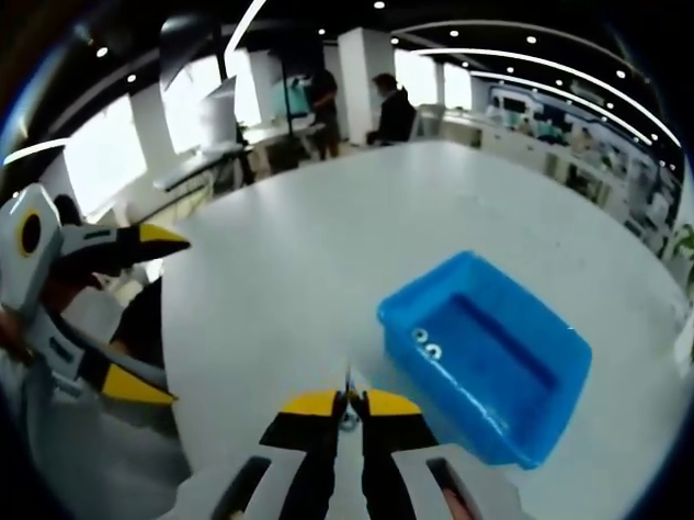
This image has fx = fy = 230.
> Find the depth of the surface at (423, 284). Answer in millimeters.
The surface at (423, 284) sits about 190 millimeters away.
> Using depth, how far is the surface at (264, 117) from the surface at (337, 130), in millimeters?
About 1990 millimeters apart.
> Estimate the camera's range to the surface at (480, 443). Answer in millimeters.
Estimated at 109 millimeters.
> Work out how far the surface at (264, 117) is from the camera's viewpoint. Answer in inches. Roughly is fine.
The surface at (264, 117) sits about 130 inches away.
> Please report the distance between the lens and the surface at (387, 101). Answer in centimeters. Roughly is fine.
Somewhere near 137 centimeters.
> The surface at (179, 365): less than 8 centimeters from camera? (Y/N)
N
